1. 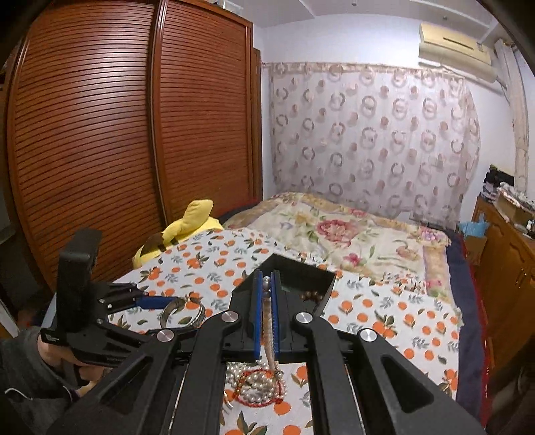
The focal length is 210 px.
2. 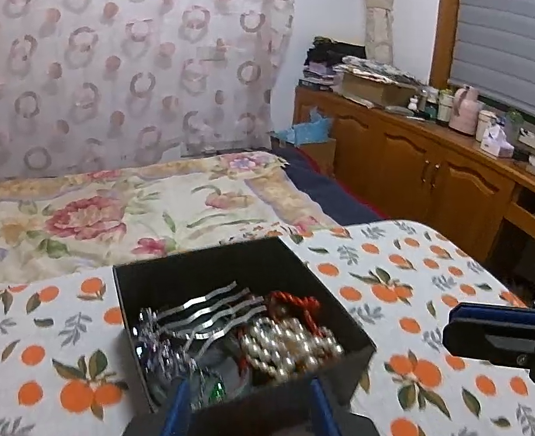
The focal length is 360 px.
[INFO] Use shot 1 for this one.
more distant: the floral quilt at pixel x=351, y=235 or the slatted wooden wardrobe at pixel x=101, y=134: floral quilt
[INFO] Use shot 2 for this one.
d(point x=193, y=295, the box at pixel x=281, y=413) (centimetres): 12
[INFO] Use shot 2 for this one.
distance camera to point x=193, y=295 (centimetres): 26
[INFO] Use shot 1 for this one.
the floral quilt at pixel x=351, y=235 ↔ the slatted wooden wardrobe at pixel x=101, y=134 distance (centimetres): 136
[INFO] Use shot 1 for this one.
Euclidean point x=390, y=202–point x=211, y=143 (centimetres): 177
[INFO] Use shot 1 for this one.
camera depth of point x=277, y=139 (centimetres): 226
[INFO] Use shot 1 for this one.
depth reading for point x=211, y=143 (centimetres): 108
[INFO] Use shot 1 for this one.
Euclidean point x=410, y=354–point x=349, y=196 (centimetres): 203
